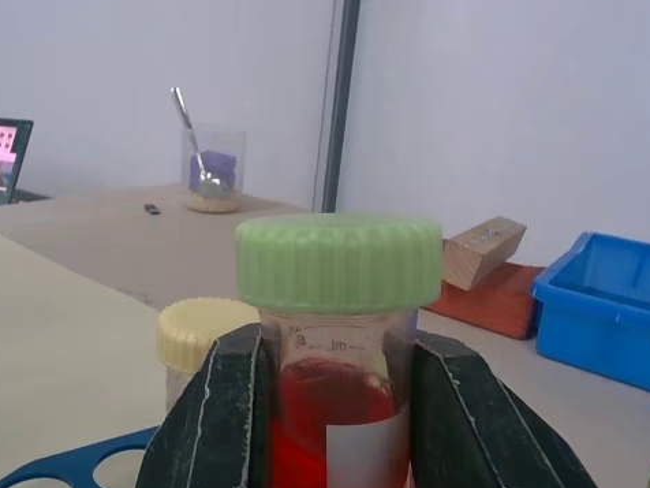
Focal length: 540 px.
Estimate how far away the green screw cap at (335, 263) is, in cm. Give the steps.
True span ≈ 2.9 cm
Edge pixels: (238, 263), (441, 263)
Apparent span = 441 − 238 = 203 px
Distance from the camera = focal length × true span ÷ apparent span = 540 × 2.9 ÷ 203 = 7.7 cm
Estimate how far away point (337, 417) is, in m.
0.080
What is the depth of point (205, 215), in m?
0.748
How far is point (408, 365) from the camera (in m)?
0.084
